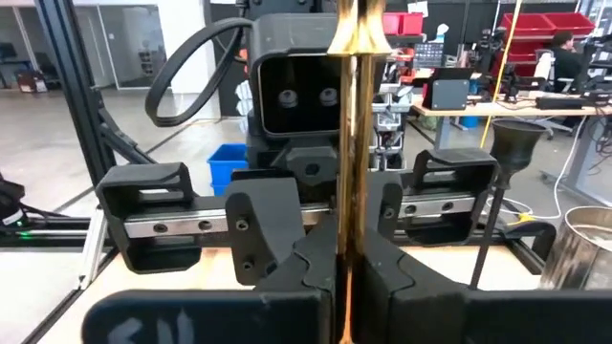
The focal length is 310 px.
| depth of the surface at 555,177 (m) | 2.60 |
| distance from camera to the surface at 97,234 (m) | 0.52 |
| depth of the surface at 149,207 (m) | 0.15 |
